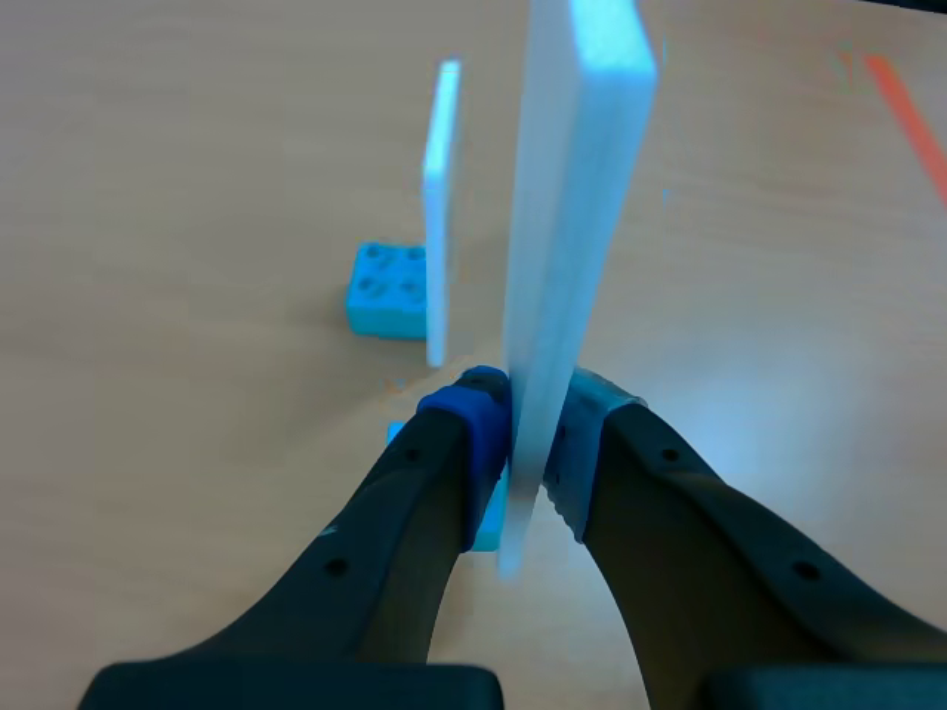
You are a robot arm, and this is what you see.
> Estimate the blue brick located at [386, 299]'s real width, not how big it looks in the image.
Close to 1.1 inches.
